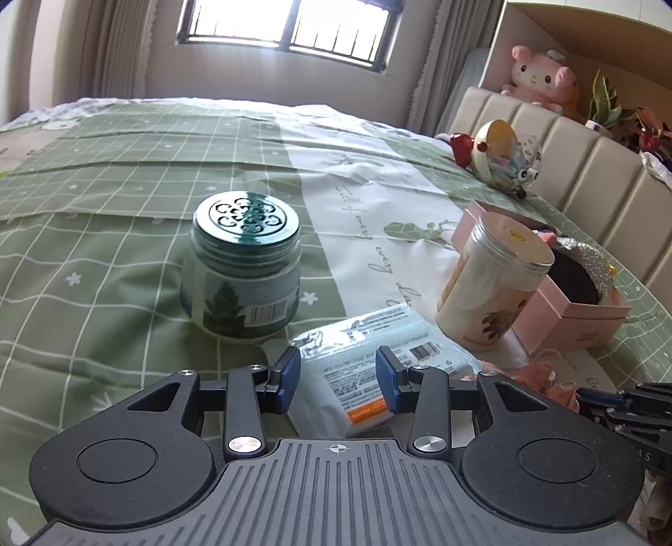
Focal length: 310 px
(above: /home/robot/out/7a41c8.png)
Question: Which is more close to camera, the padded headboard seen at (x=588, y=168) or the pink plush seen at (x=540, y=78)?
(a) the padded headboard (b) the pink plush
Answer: (a) the padded headboard

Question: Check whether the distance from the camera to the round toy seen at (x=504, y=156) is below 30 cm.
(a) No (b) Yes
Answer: (a) No

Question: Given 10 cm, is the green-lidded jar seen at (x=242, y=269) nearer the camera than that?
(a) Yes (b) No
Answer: (b) No

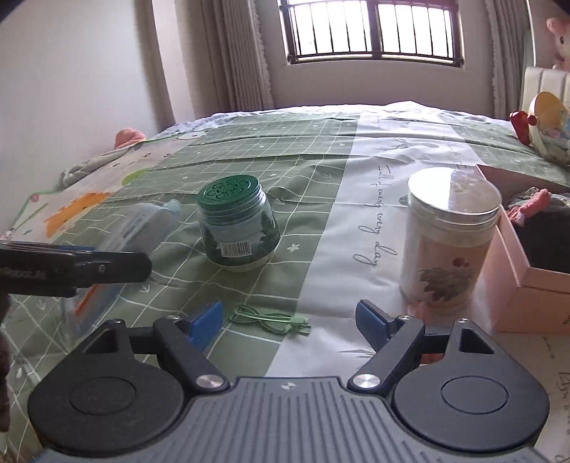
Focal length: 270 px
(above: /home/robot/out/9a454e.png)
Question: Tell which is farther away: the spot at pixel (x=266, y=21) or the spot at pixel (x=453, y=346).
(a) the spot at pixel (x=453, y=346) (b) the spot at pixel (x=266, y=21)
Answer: (b) the spot at pixel (x=266, y=21)

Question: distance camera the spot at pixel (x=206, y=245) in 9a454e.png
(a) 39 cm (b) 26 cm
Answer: (b) 26 cm

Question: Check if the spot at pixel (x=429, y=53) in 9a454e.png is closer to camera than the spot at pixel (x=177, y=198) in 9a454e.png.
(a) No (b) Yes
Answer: (a) No

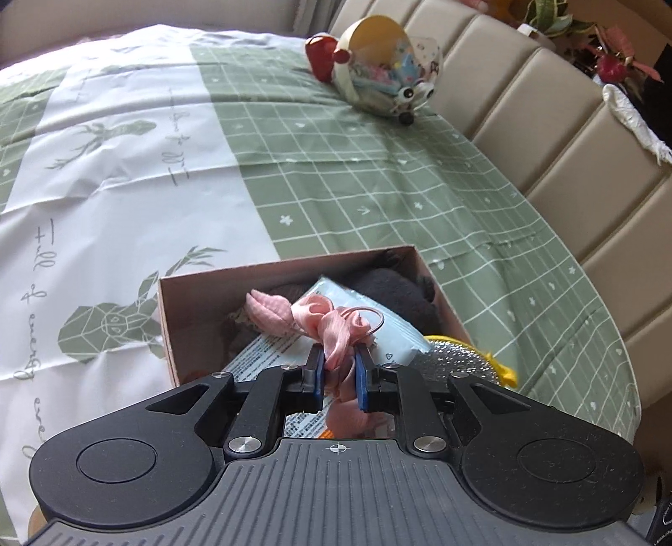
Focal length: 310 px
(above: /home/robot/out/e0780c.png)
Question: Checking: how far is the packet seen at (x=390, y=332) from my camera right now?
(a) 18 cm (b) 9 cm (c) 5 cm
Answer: (a) 18 cm

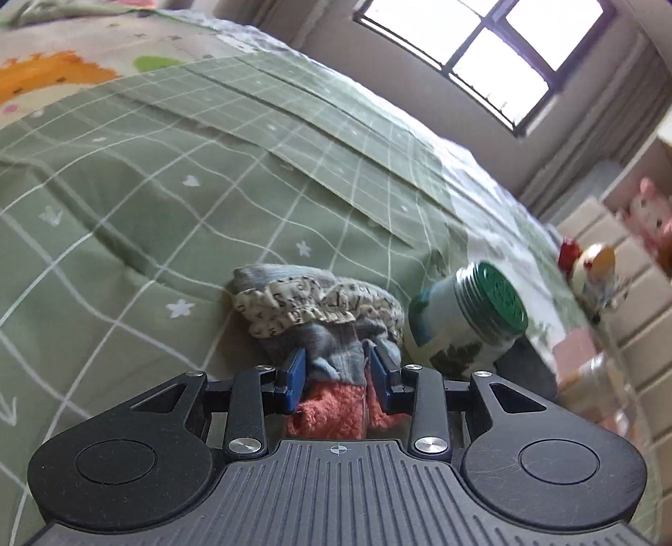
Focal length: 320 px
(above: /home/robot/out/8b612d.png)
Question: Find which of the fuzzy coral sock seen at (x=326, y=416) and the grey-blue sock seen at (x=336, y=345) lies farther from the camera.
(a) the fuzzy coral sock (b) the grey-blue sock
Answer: (b) the grey-blue sock

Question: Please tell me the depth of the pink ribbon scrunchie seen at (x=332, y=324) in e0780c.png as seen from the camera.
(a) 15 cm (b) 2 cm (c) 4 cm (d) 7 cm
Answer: (a) 15 cm

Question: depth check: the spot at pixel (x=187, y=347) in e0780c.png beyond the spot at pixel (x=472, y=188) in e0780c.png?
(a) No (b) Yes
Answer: (a) No

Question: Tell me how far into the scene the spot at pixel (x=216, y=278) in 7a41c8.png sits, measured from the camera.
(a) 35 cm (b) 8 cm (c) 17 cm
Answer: (c) 17 cm

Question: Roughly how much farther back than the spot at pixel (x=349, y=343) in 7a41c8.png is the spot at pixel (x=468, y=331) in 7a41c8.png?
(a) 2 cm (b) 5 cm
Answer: (b) 5 cm

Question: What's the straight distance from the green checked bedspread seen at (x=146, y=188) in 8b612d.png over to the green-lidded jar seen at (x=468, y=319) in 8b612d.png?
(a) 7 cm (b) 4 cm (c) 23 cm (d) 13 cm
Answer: (c) 23 cm

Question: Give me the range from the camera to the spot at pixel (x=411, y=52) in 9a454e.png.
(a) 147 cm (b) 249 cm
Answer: (a) 147 cm

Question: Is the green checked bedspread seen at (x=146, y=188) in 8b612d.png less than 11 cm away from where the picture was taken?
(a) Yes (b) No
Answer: (b) No

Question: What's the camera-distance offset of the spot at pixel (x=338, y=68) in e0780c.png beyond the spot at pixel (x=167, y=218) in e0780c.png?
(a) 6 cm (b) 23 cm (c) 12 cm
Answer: (b) 23 cm

